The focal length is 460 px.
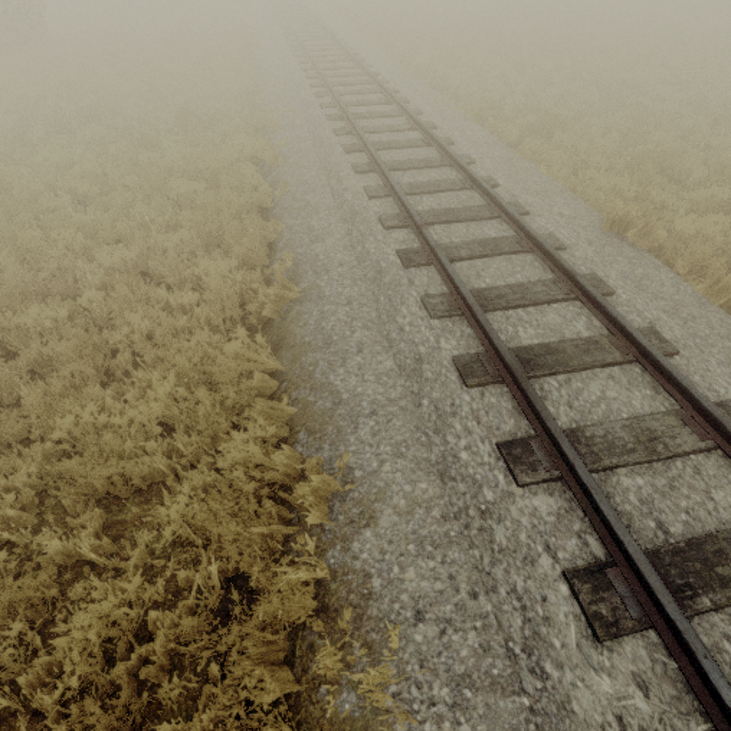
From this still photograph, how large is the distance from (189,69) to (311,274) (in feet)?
52.3

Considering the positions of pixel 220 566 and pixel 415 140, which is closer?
pixel 220 566

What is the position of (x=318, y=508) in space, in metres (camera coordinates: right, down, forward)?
(-0.41, 1.25, 3.96)

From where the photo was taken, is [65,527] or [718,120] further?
[718,120]

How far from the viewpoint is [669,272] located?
6.73 m

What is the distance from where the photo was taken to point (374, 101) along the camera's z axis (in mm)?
13105

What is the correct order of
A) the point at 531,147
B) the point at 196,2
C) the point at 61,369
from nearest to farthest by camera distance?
the point at 61,369, the point at 531,147, the point at 196,2

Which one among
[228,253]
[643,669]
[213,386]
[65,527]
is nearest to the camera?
[643,669]

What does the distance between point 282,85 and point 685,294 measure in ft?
46.7

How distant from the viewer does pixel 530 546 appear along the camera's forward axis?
11.4 ft

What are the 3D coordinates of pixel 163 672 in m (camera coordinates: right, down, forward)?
(-1.52, 2.31, 3.39)

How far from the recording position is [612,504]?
3741 mm

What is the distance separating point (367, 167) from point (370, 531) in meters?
7.69

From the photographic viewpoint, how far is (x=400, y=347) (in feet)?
17.8

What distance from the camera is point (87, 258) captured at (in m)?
8.03

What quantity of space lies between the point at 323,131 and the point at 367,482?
992cm

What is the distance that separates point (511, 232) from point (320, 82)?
10722 mm

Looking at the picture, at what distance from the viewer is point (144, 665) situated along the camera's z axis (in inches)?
139

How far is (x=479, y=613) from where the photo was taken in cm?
327

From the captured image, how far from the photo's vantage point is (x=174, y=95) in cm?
1491

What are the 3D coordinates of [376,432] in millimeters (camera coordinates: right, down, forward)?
(107, 674, 4536)

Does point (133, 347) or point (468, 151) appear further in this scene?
point (468, 151)
